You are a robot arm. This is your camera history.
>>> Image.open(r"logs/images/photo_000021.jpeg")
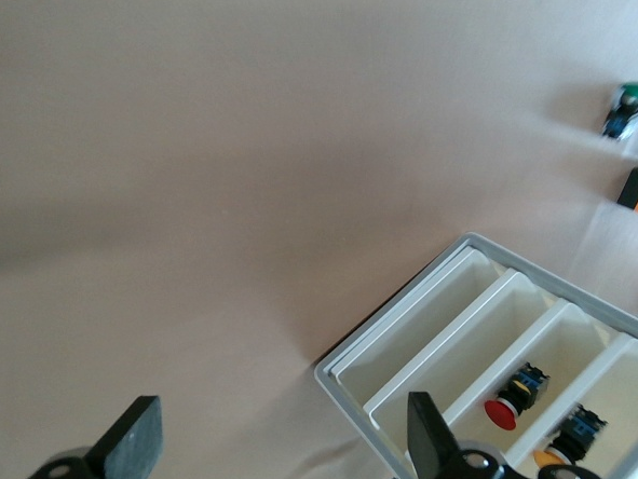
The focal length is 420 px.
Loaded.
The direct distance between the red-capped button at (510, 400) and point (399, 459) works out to 5 inches.
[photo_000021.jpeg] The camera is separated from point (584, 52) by 21 inches.
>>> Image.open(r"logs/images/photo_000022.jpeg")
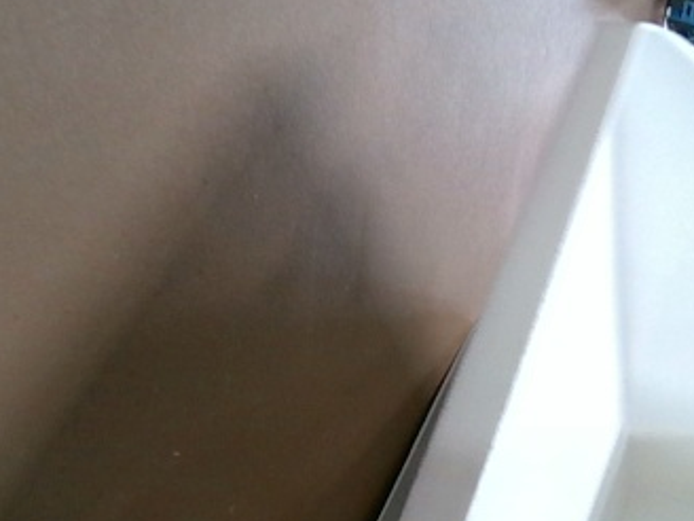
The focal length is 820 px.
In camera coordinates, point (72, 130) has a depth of 7 inches.
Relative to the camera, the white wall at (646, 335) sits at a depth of 12 inches.
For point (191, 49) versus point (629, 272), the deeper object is point (629, 272).
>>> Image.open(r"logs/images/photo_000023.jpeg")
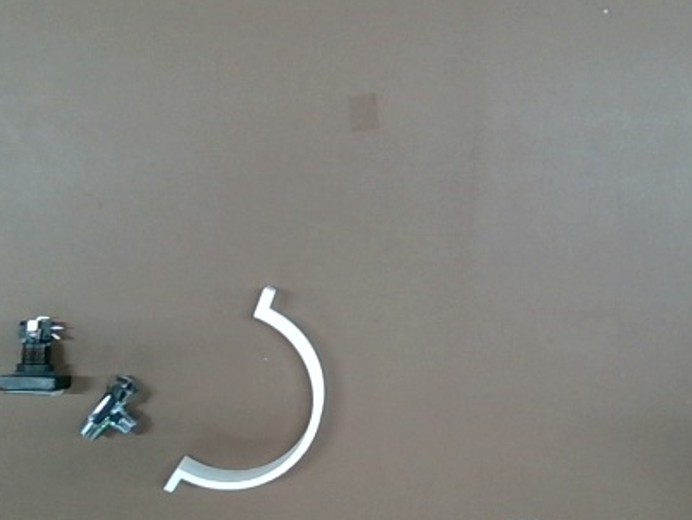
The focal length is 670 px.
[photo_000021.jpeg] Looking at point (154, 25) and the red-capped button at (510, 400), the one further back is the red-capped button at (510, 400).
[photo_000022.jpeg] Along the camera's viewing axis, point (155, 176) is 8 inches out.
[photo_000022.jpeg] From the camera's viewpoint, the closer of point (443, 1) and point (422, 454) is point (443, 1).
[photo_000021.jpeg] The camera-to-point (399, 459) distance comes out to 17 inches.
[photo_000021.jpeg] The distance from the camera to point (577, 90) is 22 inches.
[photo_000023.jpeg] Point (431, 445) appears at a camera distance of 23 inches.
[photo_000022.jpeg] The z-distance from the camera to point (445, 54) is 12 inches.
